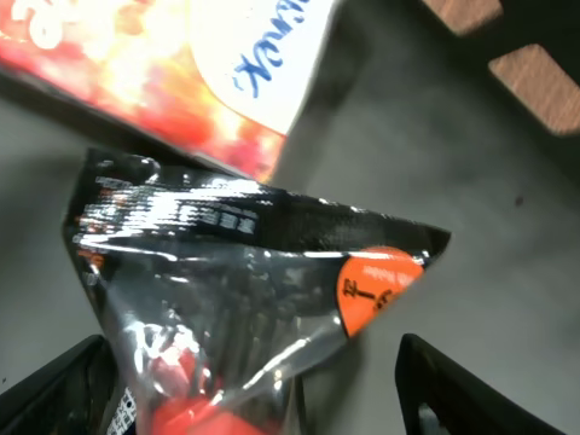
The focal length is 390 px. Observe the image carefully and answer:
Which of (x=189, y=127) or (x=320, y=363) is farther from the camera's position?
(x=320, y=363)

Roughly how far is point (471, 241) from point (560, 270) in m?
0.034

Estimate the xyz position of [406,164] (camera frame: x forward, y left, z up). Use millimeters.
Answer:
(113, -32, 15)

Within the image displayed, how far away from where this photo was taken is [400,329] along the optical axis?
11.8 cm

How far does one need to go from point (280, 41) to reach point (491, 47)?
0.170ft

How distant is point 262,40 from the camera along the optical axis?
6.7cm

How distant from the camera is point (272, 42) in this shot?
0.068 m

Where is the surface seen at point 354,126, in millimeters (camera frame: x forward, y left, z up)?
(107, -17, 24)

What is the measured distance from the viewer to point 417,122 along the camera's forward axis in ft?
0.366

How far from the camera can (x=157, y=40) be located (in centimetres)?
6.3

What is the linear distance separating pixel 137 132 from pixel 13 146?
0.036 metres

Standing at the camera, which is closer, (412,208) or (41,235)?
(41,235)

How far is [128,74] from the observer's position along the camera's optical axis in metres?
0.064

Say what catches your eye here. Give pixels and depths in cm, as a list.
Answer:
- shiny black foil bag [227, 253]: 7.9 cm
- white label [250, 48]: 6.7 cm
- orange round sticker [373, 290]: 8.0 cm

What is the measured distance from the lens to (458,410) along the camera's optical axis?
0.070 meters

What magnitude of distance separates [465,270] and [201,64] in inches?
3.83

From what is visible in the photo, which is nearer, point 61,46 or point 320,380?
point 61,46

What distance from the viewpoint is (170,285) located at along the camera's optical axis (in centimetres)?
7.7
